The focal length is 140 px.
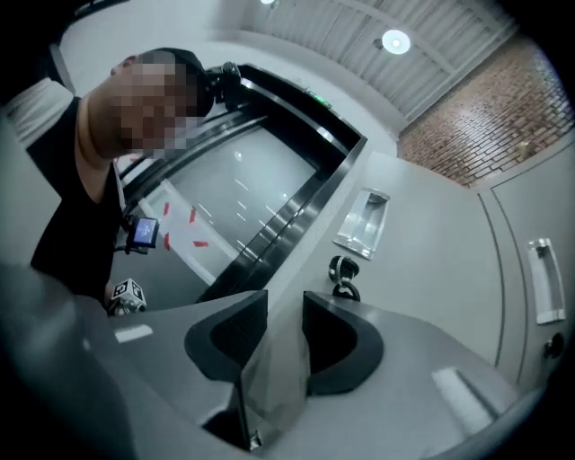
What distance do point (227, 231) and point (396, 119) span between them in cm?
382.7

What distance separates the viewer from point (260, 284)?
1.625ft

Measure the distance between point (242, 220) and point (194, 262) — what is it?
347mm

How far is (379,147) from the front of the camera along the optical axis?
140.0 cm

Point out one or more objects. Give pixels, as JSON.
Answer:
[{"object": "key", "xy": [343, 275]}]

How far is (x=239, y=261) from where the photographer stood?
69.1cm

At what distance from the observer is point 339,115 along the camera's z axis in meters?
1.158

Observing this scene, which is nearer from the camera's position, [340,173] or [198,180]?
[198,180]

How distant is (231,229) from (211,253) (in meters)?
0.170

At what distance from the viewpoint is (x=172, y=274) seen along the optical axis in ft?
1.806

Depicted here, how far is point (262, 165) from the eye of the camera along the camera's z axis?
91.9 cm

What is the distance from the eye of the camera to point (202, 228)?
672mm

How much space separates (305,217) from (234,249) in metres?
0.413

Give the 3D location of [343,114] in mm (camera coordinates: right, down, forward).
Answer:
(747, -1514, 1433)

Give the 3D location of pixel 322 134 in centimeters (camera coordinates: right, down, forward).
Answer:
(27.1, -73.9, 93.6)

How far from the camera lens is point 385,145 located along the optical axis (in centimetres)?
152.5

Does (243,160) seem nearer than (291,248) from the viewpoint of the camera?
No

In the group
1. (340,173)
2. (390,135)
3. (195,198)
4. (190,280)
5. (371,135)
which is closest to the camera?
(190,280)
